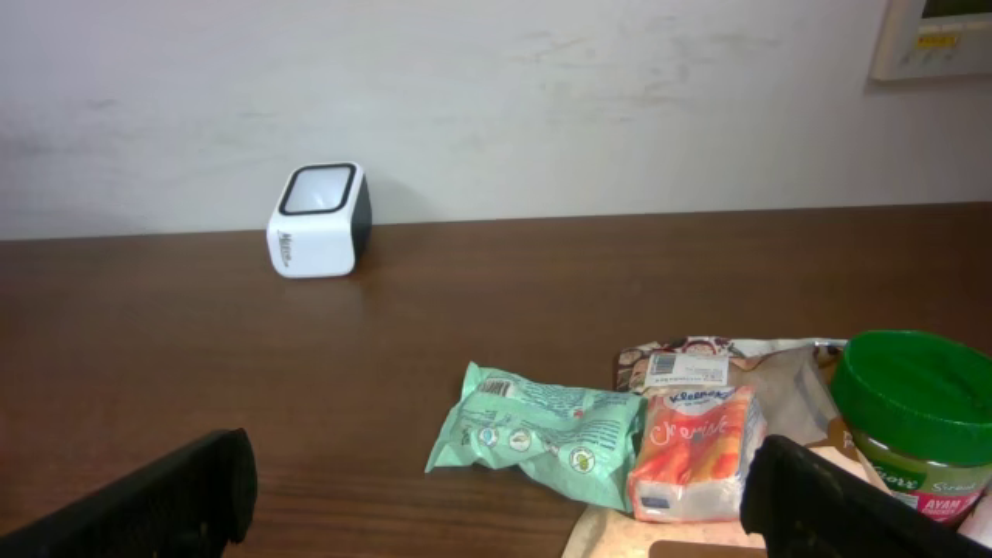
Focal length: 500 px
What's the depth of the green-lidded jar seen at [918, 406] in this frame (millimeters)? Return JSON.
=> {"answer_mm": 207}
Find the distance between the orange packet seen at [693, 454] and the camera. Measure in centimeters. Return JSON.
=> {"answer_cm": 22.5}
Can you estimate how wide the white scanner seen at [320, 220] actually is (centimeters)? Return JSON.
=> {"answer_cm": 11.0}
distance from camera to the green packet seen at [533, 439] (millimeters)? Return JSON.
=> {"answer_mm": 263}
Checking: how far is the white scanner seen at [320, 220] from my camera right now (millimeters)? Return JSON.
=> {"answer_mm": 504}
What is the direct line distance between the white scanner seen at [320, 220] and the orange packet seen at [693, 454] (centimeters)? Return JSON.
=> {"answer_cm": 40.7}
